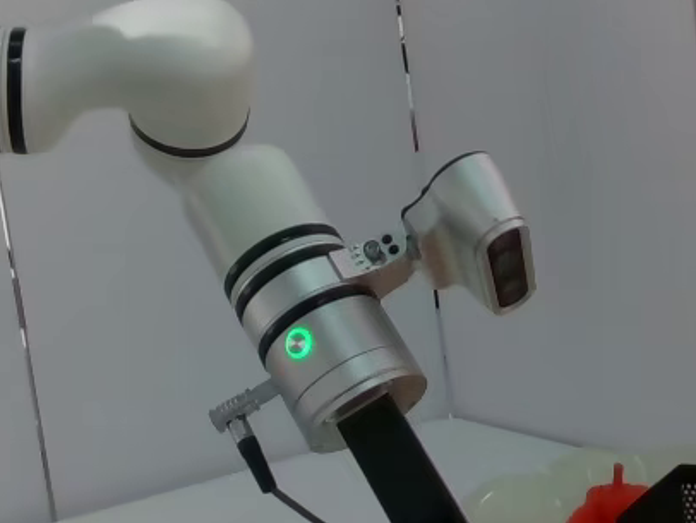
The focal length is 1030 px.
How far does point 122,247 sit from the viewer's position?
0.971 meters

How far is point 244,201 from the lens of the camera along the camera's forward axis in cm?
46.8

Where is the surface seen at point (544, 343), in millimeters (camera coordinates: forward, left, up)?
(939, -179, -76)

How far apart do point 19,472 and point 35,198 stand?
0.790 ft

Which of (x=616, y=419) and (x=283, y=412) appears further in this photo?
(x=283, y=412)

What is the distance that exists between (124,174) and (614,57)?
0.452 m

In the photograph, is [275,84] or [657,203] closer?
[657,203]

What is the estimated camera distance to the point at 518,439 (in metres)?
0.970

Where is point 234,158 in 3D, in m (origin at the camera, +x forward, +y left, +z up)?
(0.477, 0.051, 0.047)

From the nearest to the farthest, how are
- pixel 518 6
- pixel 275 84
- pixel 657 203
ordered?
pixel 657 203 → pixel 518 6 → pixel 275 84

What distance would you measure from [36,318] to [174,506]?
0.673ft

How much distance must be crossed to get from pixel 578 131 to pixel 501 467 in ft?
0.966

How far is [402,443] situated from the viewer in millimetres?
438

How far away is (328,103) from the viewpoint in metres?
1.041

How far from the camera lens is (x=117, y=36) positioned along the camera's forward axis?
432 mm

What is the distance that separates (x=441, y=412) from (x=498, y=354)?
123 mm

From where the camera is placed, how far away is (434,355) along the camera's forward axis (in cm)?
109.5

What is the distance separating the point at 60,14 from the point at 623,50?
490 mm

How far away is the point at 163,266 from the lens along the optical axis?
3.233 ft

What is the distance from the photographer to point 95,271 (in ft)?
3.158

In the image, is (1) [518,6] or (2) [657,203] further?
(1) [518,6]

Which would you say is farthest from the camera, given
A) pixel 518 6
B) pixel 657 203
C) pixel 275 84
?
pixel 275 84

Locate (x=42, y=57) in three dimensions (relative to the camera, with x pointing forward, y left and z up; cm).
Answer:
(43.3, 12.2, 8.2)
